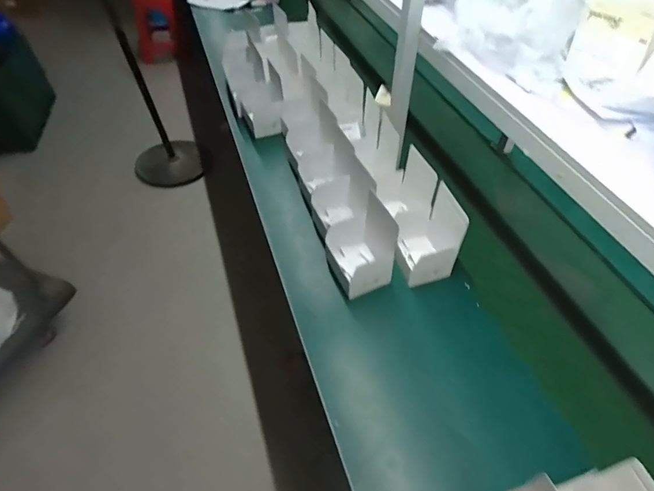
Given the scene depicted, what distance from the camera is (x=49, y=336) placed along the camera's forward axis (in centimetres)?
173.9

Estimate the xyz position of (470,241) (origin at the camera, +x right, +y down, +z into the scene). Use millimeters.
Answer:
(372, -10, 1021)

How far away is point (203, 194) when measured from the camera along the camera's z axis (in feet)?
8.64

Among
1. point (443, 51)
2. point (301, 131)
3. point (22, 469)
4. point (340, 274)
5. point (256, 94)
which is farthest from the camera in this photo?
point (22, 469)

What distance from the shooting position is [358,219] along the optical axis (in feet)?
3.37

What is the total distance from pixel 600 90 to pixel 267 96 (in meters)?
1.06

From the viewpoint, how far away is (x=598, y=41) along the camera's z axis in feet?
2.48

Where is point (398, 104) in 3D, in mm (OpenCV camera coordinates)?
(191, -372, 1059)

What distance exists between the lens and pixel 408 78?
3.353ft

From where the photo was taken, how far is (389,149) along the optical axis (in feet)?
3.71

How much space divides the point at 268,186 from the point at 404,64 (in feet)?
1.72

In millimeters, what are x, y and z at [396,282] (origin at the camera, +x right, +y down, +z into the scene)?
(176, 92, 1001)

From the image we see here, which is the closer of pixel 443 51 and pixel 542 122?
pixel 542 122

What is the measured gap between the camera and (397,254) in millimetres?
987

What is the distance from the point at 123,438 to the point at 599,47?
2.19 m

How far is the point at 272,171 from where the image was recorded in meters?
1.28

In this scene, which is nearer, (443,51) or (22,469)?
(443,51)

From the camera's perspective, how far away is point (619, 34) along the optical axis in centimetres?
72.2

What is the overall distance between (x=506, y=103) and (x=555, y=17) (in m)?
0.21

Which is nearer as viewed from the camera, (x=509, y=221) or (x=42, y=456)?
(x=509, y=221)

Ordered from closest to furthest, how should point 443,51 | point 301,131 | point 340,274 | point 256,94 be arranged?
point 443,51 → point 340,274 → point 301,131 → point 256,94

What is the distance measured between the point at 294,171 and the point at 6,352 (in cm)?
132.8

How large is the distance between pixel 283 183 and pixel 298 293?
1.343 feet
